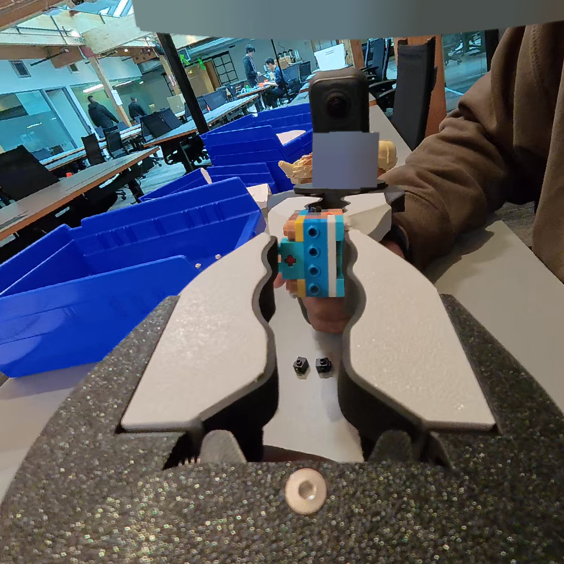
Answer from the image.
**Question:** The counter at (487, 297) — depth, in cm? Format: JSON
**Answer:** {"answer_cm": 27.3}

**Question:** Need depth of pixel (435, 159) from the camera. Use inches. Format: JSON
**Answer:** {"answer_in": 13.3}

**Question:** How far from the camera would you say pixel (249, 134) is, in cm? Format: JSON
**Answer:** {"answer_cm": 80.0}

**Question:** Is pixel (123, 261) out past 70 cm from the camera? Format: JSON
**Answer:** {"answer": false}

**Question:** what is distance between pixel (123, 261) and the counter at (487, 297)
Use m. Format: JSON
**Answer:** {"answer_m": 0.492}

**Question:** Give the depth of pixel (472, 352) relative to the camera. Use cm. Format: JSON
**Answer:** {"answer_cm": 7.4}

